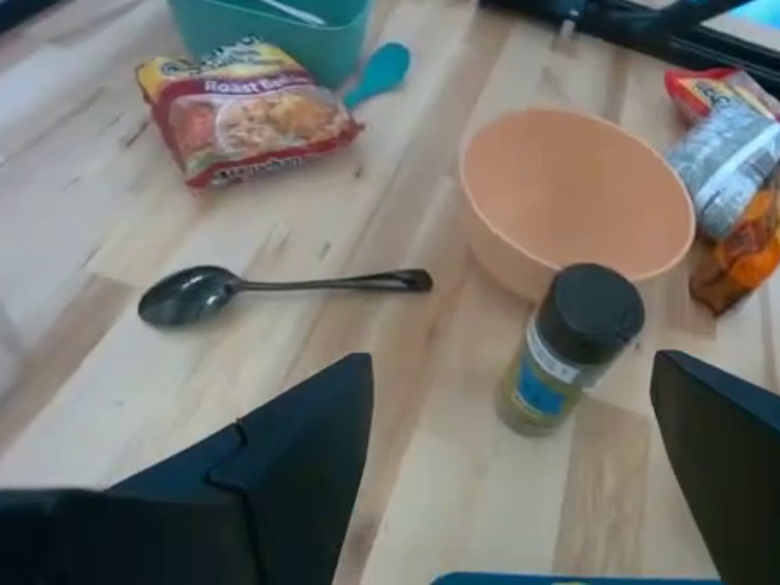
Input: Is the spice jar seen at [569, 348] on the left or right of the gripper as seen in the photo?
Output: Right
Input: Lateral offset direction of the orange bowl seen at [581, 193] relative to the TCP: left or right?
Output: Right
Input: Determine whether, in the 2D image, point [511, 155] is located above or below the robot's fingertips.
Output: Above
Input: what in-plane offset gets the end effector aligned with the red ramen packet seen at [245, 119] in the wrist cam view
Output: Left 6.2 inches; up 1.2 inches
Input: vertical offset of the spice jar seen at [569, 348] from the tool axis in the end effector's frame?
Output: Down 2.2 inches
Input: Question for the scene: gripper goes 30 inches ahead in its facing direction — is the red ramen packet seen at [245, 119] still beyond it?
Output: No
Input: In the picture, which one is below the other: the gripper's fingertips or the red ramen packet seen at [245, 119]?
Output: The gripper's fingertips
